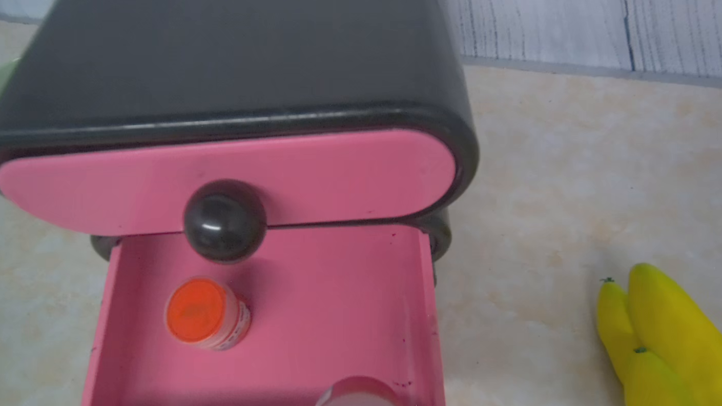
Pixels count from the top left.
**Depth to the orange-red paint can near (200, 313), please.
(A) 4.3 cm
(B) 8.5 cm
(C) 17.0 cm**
C

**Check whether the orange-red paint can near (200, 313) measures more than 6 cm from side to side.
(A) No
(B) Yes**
A

